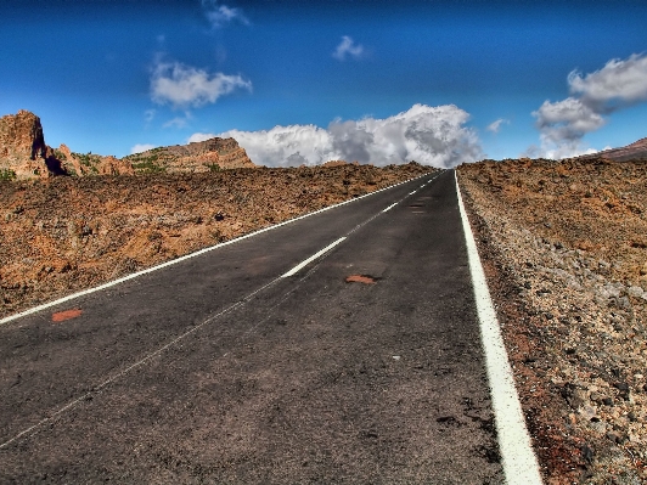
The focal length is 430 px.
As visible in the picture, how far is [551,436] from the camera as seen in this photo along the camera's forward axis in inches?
105

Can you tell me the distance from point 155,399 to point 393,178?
40.8 m

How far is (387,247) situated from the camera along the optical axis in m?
9.06

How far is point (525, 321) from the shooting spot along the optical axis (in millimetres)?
4553

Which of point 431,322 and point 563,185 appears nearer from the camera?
point 431,322

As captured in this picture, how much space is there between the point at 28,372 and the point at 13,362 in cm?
36

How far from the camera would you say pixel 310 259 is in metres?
8.04

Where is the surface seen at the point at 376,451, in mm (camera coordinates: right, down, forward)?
(317, 1252, 2593)

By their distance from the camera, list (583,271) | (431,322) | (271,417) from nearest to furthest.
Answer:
(271,417) < (431,322) < (583,271)

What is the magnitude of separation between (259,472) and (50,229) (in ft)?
39.3

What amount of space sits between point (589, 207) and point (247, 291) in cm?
1705

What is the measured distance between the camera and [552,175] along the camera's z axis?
3065 cm

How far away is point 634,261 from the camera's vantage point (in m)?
10.5

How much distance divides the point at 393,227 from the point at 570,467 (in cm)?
952

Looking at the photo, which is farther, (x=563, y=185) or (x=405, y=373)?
(x=563, y=185)

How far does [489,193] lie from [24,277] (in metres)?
20.9

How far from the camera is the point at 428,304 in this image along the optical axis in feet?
17.2

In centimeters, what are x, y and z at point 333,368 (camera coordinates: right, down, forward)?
(9, 107, 368)

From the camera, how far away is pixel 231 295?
5.89 metres

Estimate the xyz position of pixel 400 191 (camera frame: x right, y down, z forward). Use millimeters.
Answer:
(4632, -3059, 25956)

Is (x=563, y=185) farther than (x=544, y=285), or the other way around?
(x=563, y=185)

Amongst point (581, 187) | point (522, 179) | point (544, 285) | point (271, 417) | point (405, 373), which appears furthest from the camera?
point (522, 179)

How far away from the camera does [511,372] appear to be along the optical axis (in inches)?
136
